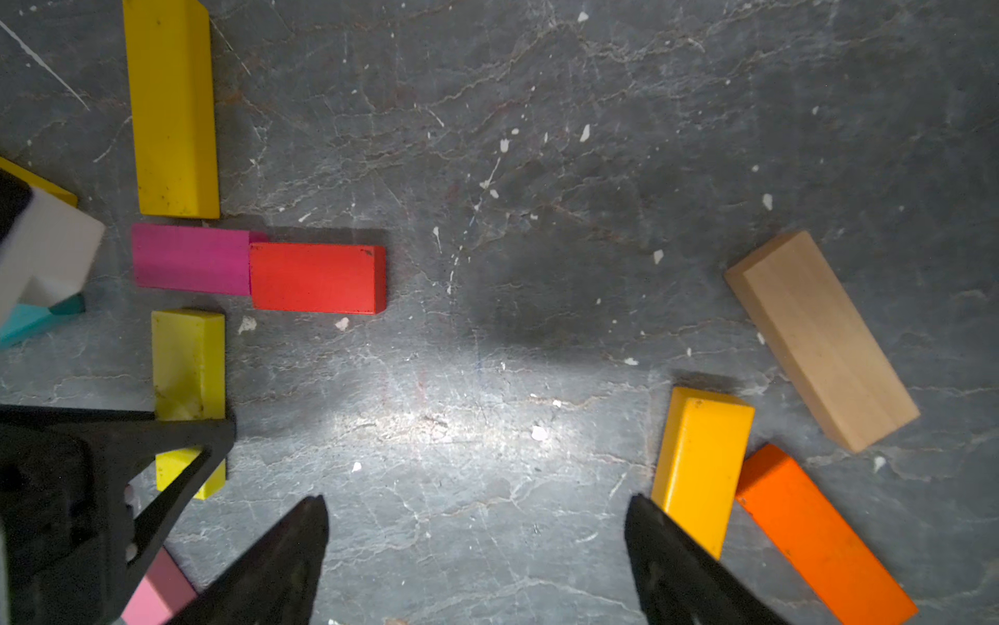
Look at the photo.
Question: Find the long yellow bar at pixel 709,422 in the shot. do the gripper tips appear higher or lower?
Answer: In the shot, the gripper tips appear lower than the long yellow bar at pixel 709,422.

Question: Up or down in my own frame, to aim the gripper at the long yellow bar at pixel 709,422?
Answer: For pointing at the long yellow bar at pixel 709,422, the required vertical shift in the gripper frame is down.

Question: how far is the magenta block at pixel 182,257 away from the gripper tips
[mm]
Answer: The fingertips are 176 mm from the magenta block at pixel 182,257.

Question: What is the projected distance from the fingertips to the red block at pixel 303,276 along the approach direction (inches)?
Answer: Around 3.4 in to go.

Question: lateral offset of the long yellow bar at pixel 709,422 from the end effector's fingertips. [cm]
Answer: 9.8 cm to the right or so.

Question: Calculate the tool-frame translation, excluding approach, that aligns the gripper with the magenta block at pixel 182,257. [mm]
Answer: In the tool frame, pointing the fingers straight at the magenta block at pixel 182,257 calls for a shift of 144 mm to the left and 36 mm up.

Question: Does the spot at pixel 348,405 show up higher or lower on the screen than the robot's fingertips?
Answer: In the picture, the spot at pixel 348,405 appears higher than the robot's fingertips.

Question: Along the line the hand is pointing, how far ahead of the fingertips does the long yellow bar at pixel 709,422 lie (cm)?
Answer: That'd be 5.7 cm.

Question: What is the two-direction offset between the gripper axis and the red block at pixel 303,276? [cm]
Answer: The in-plane displacement from the gripper axis to the red block at pixel 303,276 amounts to 8.5 cm to the left and 3.0 cm up.

